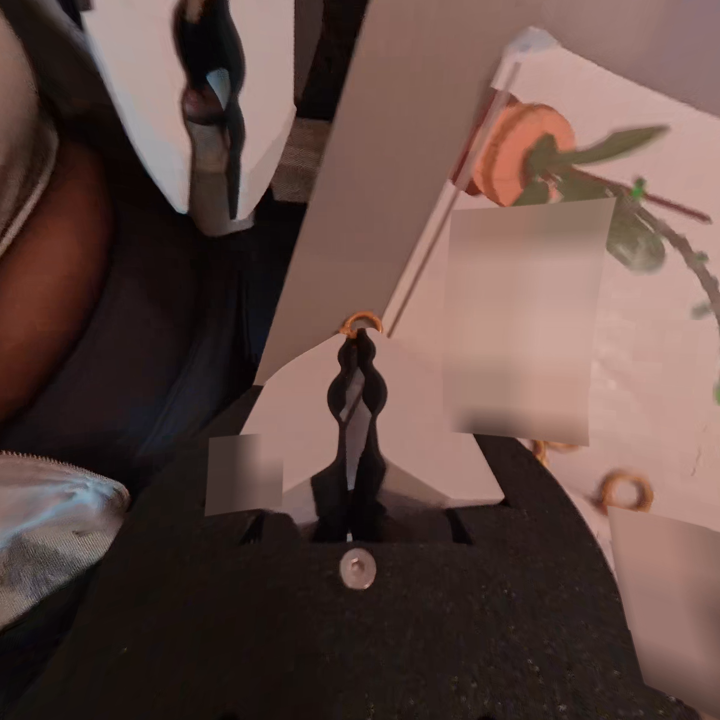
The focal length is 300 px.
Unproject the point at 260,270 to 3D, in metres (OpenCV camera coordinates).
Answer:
(-0.092, -0.083, 0.281)

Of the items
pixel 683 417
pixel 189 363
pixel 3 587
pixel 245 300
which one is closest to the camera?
pixel 683 417

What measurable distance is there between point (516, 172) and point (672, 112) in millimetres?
84

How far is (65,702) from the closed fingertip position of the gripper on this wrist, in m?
0.123

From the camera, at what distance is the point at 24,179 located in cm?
17.2

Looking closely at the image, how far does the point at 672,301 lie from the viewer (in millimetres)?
142

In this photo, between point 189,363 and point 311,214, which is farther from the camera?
point 189,363

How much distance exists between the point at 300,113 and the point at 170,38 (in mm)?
630

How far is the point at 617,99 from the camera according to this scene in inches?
6.11

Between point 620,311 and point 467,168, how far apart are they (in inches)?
4.01

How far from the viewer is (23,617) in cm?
25.5

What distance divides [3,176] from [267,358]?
0.170 meters

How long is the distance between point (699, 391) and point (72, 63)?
416 millimetres

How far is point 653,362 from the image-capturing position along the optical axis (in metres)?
0.139

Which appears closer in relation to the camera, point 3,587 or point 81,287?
point 81,287

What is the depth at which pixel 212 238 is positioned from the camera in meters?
0.280

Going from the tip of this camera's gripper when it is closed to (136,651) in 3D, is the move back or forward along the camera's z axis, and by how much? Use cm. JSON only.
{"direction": "back", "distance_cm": 10.2}

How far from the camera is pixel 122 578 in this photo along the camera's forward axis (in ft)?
0.169

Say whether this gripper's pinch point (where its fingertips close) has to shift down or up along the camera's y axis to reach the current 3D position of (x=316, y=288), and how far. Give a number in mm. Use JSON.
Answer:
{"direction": "up", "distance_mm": 26}

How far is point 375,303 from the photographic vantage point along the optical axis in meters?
0.149

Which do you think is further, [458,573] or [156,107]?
[156,107]

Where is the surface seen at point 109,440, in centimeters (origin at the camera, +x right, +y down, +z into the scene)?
(-18.6, 6.0, 22.5)

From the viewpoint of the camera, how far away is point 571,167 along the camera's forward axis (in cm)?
15.2

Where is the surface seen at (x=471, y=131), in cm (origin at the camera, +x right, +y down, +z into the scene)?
(5.8, -11.9, 15.8)

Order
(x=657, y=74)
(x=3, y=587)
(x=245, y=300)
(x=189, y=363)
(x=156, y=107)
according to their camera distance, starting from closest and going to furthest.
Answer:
1. (x=156, y=107)
2. (x=657, y=74)
3. (x=189, y=363)
4. (x=245, y=300)
5. (x=3, y=587)

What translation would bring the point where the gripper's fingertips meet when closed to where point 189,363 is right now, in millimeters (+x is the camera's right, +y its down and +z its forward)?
(-139, 14, 105)

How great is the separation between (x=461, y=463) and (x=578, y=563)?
2.6cm
